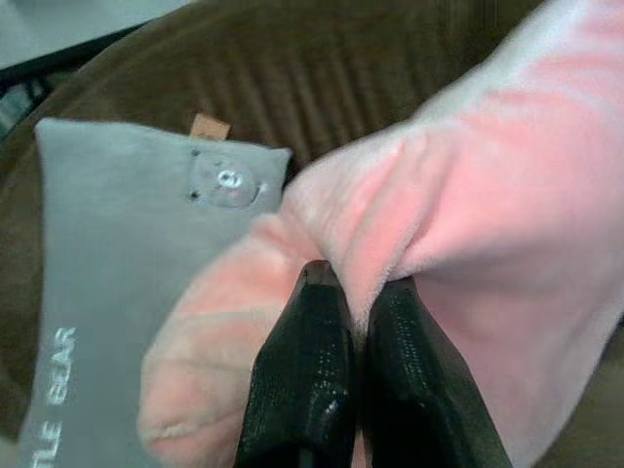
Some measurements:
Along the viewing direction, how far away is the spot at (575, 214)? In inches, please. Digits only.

4.3

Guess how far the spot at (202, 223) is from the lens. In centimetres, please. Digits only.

39.6

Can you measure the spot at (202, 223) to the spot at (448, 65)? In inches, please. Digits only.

12.7

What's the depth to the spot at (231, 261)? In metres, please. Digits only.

0.116

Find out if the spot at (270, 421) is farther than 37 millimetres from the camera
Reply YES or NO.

YES.

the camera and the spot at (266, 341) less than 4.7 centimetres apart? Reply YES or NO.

NO.

